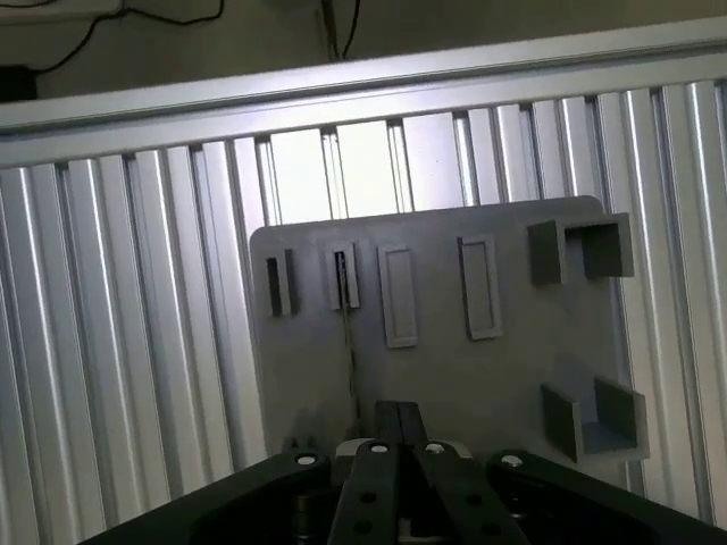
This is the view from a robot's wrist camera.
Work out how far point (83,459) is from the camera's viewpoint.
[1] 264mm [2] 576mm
1
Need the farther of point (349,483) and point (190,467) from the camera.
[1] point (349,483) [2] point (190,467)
2
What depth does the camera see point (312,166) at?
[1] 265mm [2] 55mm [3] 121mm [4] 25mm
1
